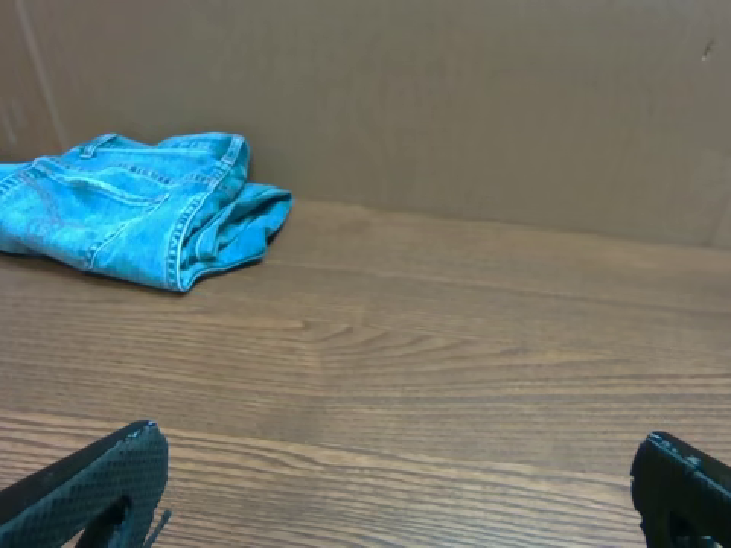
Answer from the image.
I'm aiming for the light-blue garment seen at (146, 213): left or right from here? Left
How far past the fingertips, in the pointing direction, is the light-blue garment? 0.349 m
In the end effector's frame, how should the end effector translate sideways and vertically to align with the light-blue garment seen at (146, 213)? 0.231 m to the left / 0.072 m down
